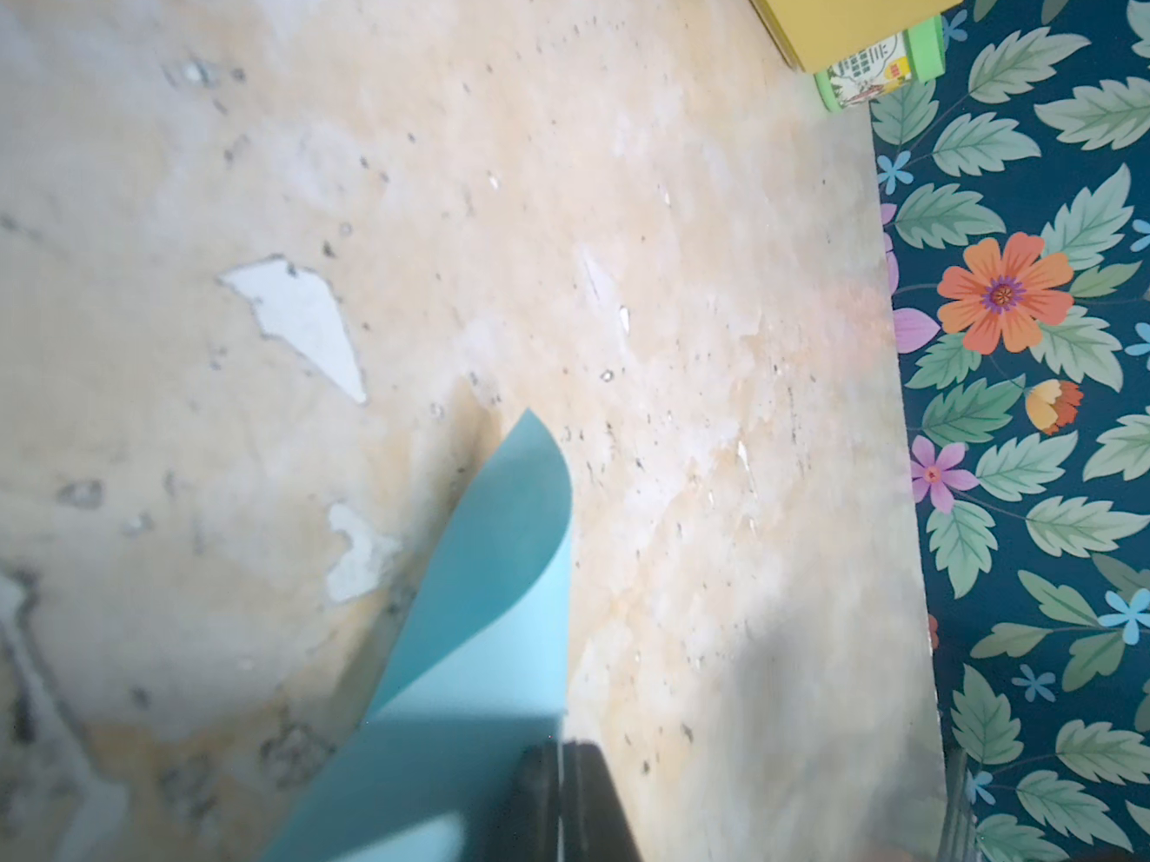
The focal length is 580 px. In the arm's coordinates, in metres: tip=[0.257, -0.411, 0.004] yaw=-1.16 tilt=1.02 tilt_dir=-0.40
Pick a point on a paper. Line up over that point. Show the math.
Paper: at (448, 713)
Spot straight below the gripper: (481, 743)
Error right in the picture: about -0.021 m
Error up in the picture: about 0.012 m
Picture right, in the arm's axes = (cos(yaw), sin(yaw)) = (cos(-1.16), sin(-1.16)) = (0.399, -0.917)
Picture up, in the arm's axes = (-sin(yaw), cos(yaw)) = (0.917, 0.399)
Move = error right * picture right + error up * picture up = -0.021 * (0.399, -0.917) + 0.012 * (0.917, 0.399) = (0.003, 0.024) m
Goal = tip + move = (0.257, -0.411) + (0.003, 0.024) = (0.260, -0.387) m
Length of the move = sqrt(0.003^2 + 0.024^2) = 0.024 m
Lined up before moving (within 0.02 m)? 0.024 >= 0.02, so no
